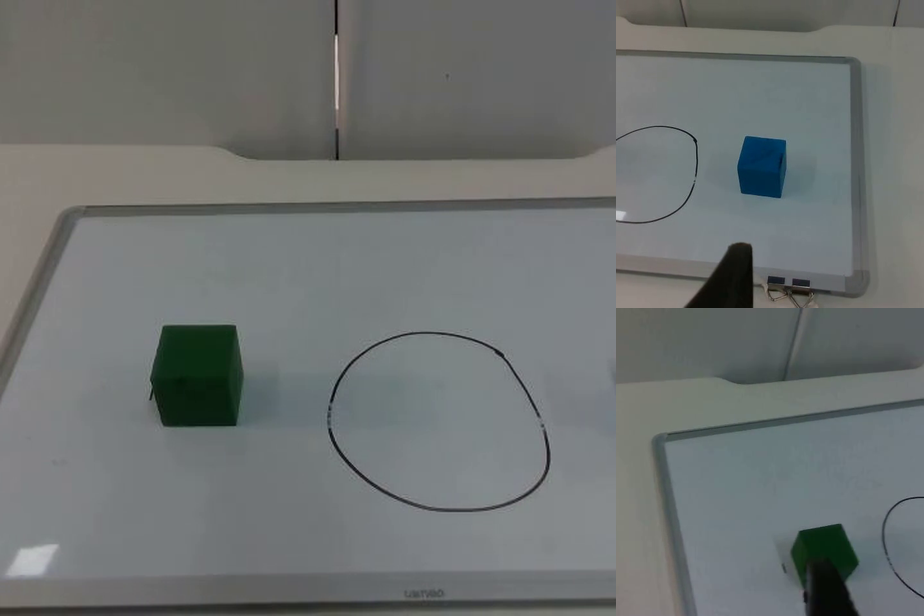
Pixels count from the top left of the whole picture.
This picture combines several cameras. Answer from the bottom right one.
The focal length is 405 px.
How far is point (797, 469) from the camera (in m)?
0.558
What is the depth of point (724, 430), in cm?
59.7
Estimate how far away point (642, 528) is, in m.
0.481
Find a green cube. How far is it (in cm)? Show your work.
Pixel: (824, 553)
Endpoints: (792, 560), (853, 550)
Size in pixels = sqrt((853 - 792)**2 + (560 - 550)**2) = 62 px
Actual size ~ 7.0 cm
Depth = focal length * actual size / size in pixels = 405 * 7.0 / 62 = 45.7 cm
